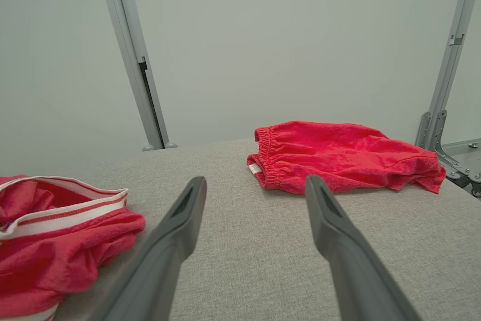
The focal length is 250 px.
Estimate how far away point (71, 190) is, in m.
0.26
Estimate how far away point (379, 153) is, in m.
0.34
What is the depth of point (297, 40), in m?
0.73
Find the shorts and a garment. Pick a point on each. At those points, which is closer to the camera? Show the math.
Shorts: pixel (347, 156), depth: about 33.4 cm
Garment: pixel (32, 231), depth: about 17.7 cm
Compare the depths: 17.7 < 33.4
Closer: garment
